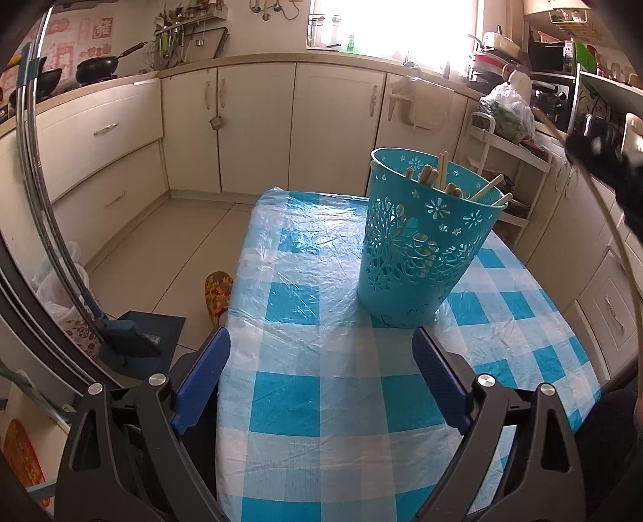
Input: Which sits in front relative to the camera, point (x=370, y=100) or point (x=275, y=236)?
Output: point (x=275, y=236)
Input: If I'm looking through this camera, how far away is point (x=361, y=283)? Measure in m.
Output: 0.262
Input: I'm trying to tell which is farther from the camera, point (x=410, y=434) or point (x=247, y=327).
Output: point (x=247, y=327)
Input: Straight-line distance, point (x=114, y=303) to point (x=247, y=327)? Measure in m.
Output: 0.844
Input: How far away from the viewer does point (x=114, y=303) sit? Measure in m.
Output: 0.686
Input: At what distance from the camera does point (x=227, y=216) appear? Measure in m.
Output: 1.169
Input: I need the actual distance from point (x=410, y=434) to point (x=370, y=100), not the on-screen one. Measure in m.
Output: 1.058
